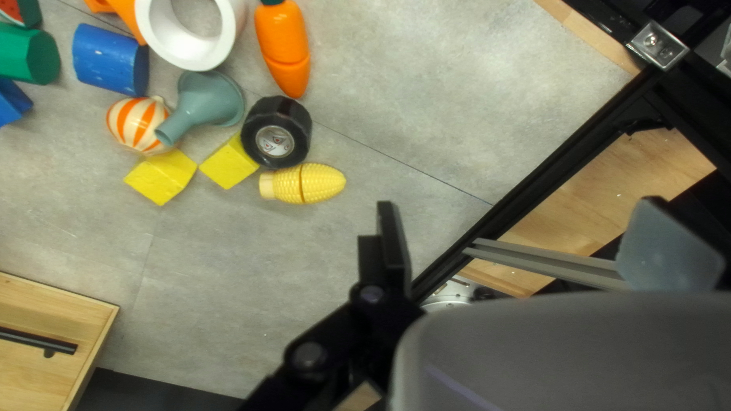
The yellow corn width?
1: 37 mm
2: 121 mm
3: 66 mm
1
which is deeper the yellow corn or the stripy ball
1: the stripy ball
2: the yellow corn
2
Guess the length of the yellow corn.
1: 79 mm
2: 29 mm
3: 18 mm
4: 48 mm
1
Which is further off, the black tape roll or the orange carrot?
1: the orange carrot
2: the black tape roll
2
Please check if the stripy ball's width goes beyond 50 mm.
1: No
2: Yes
1
